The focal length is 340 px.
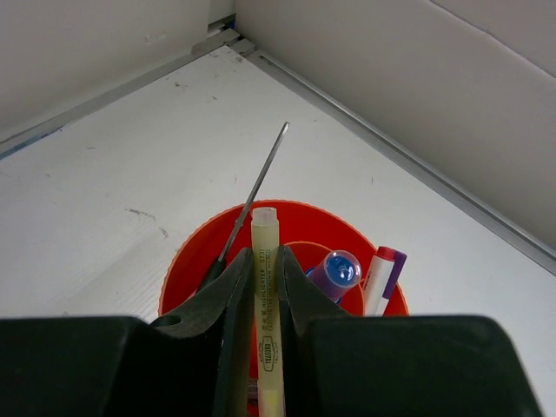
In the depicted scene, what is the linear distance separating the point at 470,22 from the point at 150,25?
13.82 inches

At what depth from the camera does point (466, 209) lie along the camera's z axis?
436 millimetres

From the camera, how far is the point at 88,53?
346 millimetres

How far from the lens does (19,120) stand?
328mm

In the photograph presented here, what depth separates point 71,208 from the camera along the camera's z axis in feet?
0.960

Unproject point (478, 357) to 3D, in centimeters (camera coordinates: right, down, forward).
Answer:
(1.8, 1.3, 3.1)

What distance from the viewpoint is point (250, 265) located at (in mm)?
121

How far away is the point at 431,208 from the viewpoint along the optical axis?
1.334 feet

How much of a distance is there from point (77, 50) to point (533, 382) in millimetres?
542

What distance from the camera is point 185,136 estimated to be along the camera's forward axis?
36.8cm

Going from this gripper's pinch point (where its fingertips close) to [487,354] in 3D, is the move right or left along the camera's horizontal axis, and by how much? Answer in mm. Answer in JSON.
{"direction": "right", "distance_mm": 24}

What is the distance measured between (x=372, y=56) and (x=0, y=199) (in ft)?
1.407

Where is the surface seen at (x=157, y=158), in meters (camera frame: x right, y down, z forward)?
(-0.122, -0.053, 0.343)

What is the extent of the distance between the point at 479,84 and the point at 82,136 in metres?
0.434

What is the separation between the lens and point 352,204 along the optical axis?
0.379m

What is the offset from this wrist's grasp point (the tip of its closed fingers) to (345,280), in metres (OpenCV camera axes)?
(0.036, 0.014, 0.014)

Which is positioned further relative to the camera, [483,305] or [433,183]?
[433,183]

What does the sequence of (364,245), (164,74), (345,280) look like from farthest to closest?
(164,74)
(364,245)
(345,280)

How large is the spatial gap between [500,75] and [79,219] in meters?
0.451

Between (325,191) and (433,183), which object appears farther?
(433,183)

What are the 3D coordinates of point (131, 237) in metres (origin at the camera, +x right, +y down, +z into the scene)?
(-0.127, 0.023, 0.293)

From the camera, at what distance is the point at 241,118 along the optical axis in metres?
0.405

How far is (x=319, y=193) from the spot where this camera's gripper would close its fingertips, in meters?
0.234

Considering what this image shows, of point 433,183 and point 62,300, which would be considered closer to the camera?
point 62,300

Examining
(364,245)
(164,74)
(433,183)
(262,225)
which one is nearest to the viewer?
(262,225)

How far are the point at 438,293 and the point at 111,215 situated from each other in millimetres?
321

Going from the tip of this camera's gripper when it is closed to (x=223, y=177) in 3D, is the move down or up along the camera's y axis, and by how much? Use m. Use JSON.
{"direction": "up", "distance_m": 0.053}
